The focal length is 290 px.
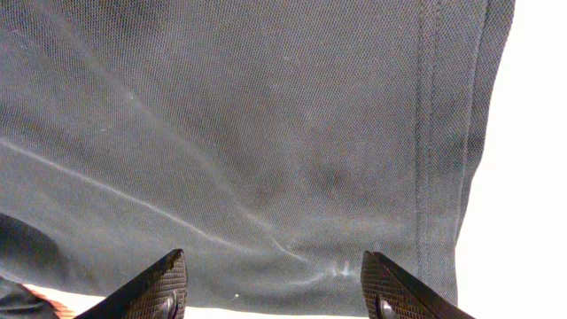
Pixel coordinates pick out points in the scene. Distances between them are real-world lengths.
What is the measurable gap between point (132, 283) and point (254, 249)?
113mm

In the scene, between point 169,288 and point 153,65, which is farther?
point 153,65

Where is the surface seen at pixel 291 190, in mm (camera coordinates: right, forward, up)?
(6, 147, -16)

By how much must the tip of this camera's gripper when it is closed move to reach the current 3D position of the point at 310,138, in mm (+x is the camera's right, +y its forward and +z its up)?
(14, 34, 44)

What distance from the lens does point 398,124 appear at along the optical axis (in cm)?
12.1

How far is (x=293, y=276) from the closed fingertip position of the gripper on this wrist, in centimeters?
10.3

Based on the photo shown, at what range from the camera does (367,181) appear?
139 mm

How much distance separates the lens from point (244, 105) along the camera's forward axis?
0.12 metres

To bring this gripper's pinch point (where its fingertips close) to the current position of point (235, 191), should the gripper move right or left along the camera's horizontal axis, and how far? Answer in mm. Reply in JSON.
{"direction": "left", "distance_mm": 24}

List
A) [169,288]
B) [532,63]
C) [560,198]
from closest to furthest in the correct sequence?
[169,288]
[532,63]
[560,198]

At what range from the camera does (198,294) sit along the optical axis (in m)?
0.21

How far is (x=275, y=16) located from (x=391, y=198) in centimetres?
9.9

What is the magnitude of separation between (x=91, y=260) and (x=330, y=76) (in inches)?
8.24

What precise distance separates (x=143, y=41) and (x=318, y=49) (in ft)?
0.23

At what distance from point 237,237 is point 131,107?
0.302ft

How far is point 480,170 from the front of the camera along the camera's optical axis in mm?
129

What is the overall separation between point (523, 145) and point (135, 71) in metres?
0.17

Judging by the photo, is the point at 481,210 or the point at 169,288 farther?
the point at 481,210

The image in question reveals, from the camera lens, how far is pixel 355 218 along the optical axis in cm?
15.3

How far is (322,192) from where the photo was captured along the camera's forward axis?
0.15 m

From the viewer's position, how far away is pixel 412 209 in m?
0.15

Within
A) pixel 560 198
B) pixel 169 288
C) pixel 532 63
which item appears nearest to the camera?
pixel 169 288

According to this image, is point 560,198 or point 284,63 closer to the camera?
point 284,63

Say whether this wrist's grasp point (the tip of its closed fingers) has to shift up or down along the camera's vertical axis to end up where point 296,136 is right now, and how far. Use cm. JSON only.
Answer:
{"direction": "up", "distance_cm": 4.5}

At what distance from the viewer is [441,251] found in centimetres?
16.0

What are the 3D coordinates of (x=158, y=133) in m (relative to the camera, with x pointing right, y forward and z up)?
(-0.058, 0.137, 0.012)

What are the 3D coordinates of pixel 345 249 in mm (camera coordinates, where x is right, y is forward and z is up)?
(38, 168, -53)
